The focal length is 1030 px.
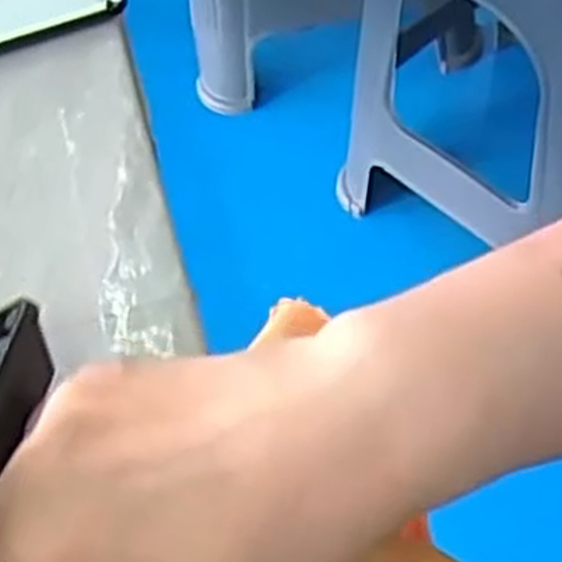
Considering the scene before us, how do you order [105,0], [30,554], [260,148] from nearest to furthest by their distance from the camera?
[30,554], [105,0], [260,148]

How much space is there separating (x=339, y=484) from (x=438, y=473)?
24 mm

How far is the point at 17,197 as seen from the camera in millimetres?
379

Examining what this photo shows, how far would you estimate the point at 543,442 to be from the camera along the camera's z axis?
0.26 meters

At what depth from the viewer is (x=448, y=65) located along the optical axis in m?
1.42

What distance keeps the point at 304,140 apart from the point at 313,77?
0.290 ft

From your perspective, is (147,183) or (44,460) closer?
(44,460)

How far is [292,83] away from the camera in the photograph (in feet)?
4.55

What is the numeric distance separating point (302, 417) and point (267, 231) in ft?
3.68

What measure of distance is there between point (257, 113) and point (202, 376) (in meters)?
1.17

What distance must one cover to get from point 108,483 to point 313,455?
0.150 ft

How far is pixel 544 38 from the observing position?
894 mm

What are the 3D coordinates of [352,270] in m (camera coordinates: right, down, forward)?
(0.091, -0.014, 1.283)

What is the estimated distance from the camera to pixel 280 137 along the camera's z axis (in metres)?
1.38

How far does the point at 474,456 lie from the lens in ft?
0.80

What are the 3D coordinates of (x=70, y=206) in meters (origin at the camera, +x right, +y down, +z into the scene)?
(-0.076, -0.028, 0.376)

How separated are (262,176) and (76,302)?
1036 mm

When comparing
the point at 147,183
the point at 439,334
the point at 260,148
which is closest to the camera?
the point at 439,334

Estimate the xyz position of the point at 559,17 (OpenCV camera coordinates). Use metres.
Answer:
(0.245, -0.231, 0.875)

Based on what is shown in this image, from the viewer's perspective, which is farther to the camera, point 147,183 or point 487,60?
point 487,60

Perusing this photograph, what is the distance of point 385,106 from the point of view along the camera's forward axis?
3.719ft

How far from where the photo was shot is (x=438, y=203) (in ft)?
3.76

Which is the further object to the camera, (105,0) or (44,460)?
(105,0)
